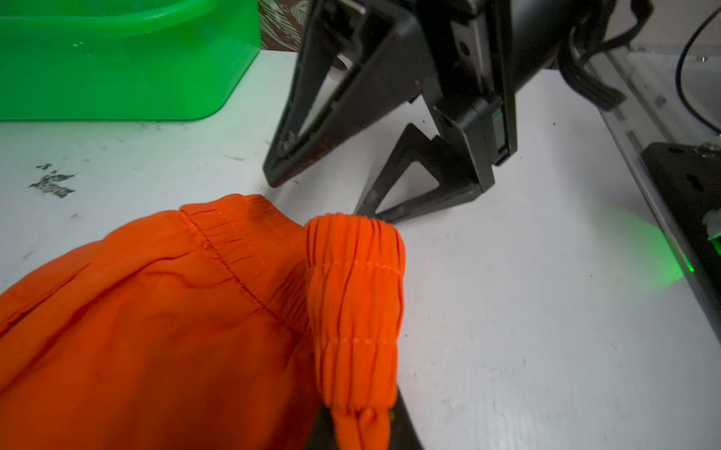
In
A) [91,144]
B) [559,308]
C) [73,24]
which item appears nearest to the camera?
[559,308]

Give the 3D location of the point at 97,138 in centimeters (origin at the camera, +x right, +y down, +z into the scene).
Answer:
(-27.2, -7.9, 26.3)

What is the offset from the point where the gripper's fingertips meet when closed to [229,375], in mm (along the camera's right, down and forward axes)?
(-63, 22, 32)

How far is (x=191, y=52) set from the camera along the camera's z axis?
0.734ft

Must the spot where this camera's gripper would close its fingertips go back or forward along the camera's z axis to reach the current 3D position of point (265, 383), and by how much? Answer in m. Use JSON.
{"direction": "forward", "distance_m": 0.031}

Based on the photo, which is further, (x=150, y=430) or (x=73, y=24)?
(x=73, y=24)

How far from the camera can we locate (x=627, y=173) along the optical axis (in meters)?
0.205

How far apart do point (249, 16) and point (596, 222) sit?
16.04 inches

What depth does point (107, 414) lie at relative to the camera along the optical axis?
11.7 cm

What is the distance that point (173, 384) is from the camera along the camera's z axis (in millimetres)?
124

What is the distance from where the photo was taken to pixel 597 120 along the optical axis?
0.805ft

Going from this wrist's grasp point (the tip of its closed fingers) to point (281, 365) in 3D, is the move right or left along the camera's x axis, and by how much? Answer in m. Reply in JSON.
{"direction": "left", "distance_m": 0.039}

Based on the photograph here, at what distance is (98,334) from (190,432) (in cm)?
7.5

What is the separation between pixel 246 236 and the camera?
0.551 ft

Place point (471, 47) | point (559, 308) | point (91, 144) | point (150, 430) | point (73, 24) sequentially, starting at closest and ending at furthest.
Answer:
point (471, 47) < point (150, 430) < point (559, 308) < point (73, 24) < point (91, 144)

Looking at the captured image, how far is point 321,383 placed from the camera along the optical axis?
0.062 meters

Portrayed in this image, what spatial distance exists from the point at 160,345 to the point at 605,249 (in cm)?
27.3

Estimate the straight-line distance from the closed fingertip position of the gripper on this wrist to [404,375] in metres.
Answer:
0.049

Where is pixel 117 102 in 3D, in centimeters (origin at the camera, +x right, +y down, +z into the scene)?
(-23.8, -10.8, 25.0)

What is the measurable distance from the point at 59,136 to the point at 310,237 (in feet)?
1.218

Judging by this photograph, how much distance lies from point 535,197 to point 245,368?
222 millimetres

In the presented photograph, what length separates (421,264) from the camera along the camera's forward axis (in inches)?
6.52

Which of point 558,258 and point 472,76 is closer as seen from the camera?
point 472,76

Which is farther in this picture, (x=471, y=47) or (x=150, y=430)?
(x=150, y=430)

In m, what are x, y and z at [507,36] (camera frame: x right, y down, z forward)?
(0.049, -0.056, 0.083)

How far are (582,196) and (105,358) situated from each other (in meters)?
0.318

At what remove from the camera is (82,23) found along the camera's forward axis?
17.9 centimetres
